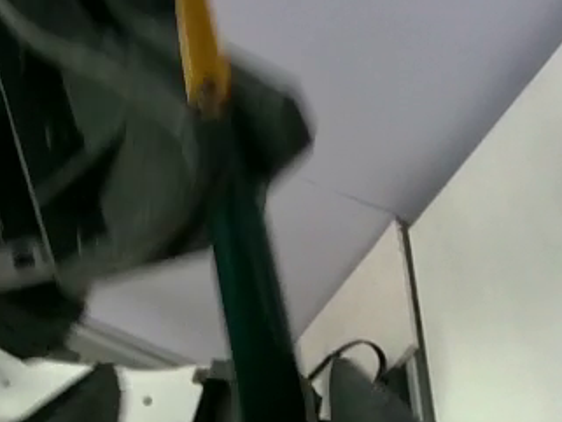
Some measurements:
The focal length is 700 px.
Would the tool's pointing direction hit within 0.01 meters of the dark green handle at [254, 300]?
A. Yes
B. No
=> B
